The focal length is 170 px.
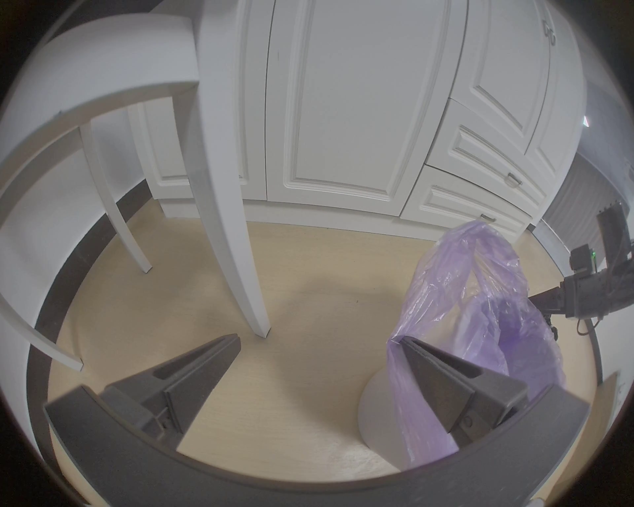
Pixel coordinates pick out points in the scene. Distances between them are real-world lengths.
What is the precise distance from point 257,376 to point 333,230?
1.455 feet

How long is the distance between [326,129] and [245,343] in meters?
0.471

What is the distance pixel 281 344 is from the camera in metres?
0.294

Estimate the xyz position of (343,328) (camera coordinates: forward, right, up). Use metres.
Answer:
(0.331, 0.055, -0.152)

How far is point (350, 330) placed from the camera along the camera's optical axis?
330 mm

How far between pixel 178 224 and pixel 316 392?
618 millimetres

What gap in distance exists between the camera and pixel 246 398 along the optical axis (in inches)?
8.57

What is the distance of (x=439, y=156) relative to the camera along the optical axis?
348 mm

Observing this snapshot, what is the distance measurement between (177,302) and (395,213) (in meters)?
0.631

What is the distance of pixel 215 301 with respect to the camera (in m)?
0.330

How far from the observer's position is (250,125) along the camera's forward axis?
0.312 metres

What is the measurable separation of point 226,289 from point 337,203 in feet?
1.196

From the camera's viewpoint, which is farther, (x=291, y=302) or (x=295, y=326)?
(x=291, y=302)

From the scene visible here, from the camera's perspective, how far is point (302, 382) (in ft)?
0.823

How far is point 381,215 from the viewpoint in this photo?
0.511 m

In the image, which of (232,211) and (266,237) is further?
(266,237)

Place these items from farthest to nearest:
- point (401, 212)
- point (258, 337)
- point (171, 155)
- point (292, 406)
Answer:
point (401, 212) > point (171, 155) > point (258, 337) > point (292, 406)

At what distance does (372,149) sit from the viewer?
0.359 meters

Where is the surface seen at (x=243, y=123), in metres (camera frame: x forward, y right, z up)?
(0.307, -0.164, 0.292)

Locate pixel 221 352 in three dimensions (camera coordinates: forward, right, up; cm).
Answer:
(7.2, -4.7, -4.9)

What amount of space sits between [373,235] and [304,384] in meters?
0.473

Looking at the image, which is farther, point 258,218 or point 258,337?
point 258,218

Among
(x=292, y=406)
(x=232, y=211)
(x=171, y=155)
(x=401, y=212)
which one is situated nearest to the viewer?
(x=232, y=211)
